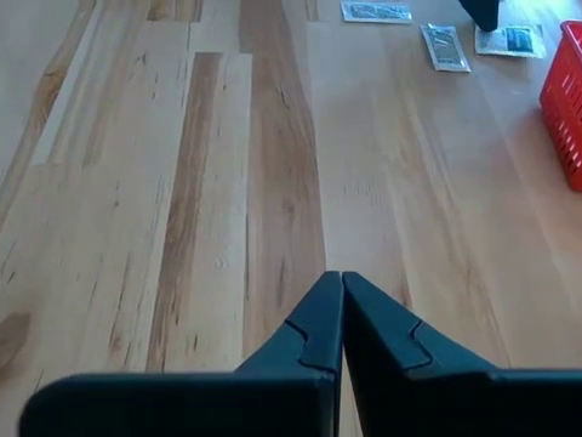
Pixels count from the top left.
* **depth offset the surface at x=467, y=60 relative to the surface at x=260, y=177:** 0.075 metres.
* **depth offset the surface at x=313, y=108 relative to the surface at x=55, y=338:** 0.092 metres.
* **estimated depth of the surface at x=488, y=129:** 0.278 metres.
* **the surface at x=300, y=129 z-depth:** 0.269 metres.
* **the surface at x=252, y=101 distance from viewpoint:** 0.282 metres.
